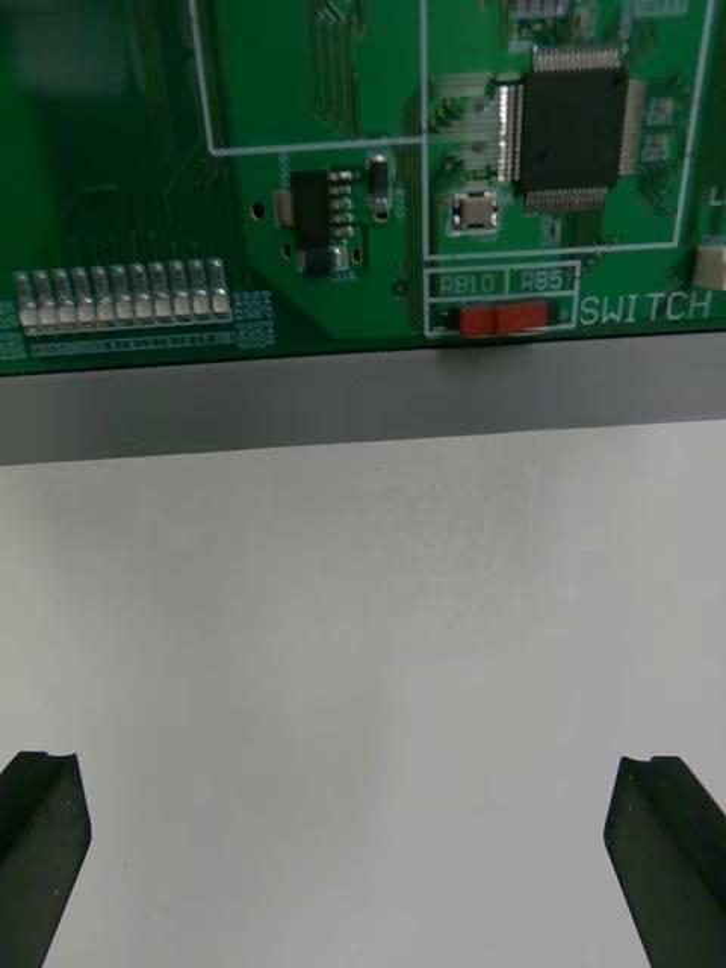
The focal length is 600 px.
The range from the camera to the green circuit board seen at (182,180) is 0.057 metres.
